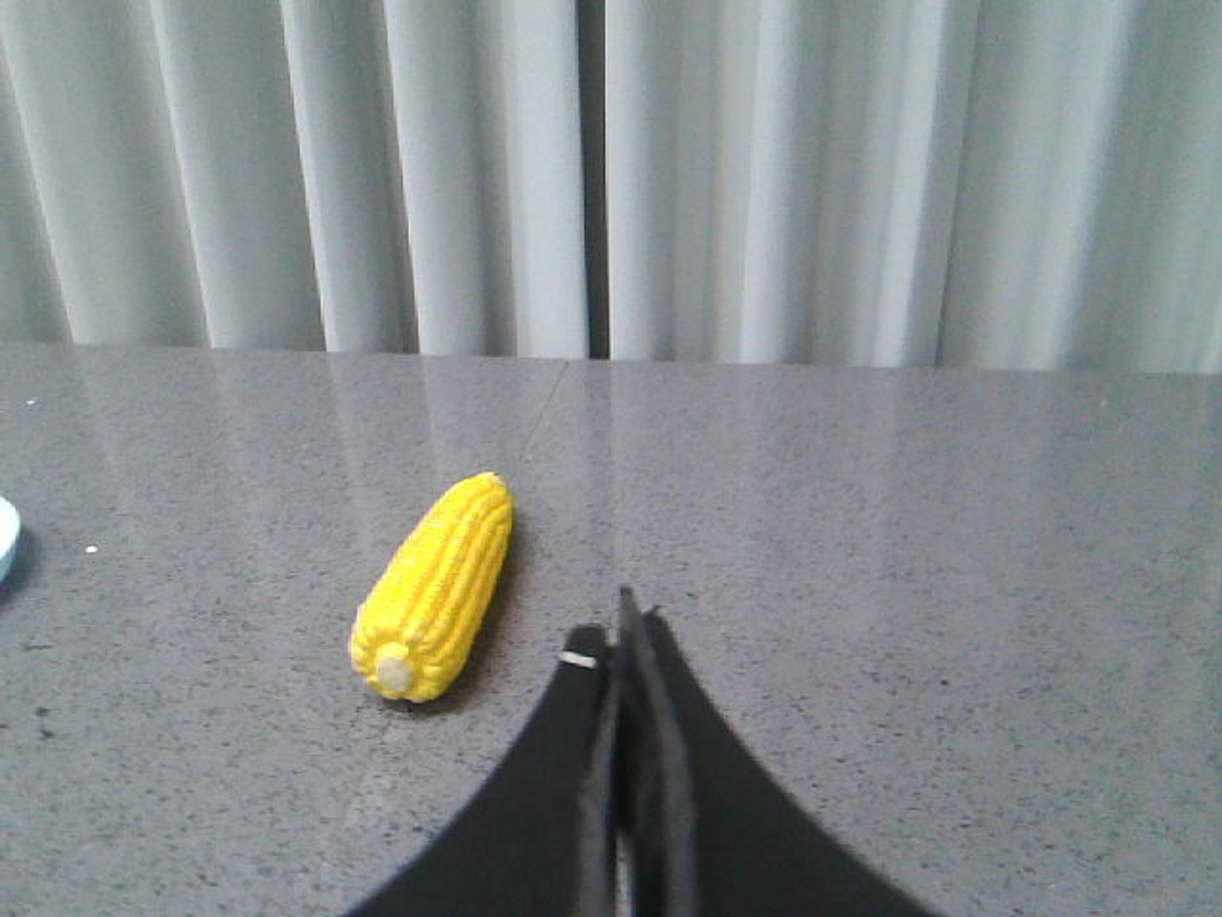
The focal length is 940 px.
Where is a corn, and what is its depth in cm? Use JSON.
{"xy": [417, 621], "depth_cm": 38.7}
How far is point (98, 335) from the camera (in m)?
0.877
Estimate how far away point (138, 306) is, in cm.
87.5
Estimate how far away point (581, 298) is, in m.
0.811
